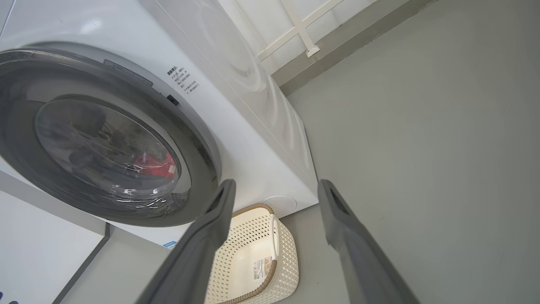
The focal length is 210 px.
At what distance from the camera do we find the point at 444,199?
42.8cm

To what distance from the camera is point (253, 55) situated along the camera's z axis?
2.276ft

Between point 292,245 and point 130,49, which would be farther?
point 292,245

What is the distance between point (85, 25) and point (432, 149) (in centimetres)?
72.4

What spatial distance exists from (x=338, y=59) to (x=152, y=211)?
106.2cm

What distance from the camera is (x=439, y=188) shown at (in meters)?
0.447

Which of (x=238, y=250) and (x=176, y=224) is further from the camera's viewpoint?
(x=238, y=250)

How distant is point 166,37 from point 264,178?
330mm

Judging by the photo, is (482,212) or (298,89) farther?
(298,89)

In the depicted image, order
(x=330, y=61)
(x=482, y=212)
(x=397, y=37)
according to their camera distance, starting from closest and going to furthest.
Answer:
(x=482, y=212) < (x=397, y=37) < (x=330, y=61)

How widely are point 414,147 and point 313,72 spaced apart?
0.730m

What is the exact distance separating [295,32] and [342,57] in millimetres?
280

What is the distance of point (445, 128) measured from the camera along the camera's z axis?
515mm

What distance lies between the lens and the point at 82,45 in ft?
0.972

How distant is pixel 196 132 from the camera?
0.364 m

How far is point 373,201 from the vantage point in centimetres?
52.1

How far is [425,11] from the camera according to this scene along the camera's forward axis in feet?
2.812

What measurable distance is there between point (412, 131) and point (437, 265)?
0.358 metres

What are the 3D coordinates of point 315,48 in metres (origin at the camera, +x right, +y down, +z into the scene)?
(0.246, -0.657, 1.112)

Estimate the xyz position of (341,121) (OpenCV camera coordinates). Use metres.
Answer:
(0.269, -0.182, 0.777)

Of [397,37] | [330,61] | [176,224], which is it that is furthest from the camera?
[330,61]

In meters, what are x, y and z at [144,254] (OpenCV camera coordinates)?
(-0.671, 0.454, 1.094)

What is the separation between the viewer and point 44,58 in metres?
0.266
